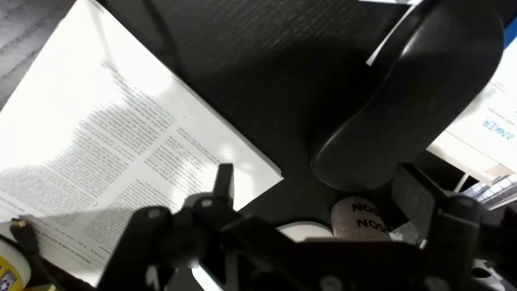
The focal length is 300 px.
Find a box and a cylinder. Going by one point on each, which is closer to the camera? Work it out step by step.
Box: pixel (493, 111), depth ≈ 23.8 cm
Cylinder: pixel (357, 222), depth ≈ 27.4 cm
Compare the depths: 23.8 < 27.4
Answer: box
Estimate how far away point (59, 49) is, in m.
0.23
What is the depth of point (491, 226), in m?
0.11
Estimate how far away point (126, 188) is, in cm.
30.3
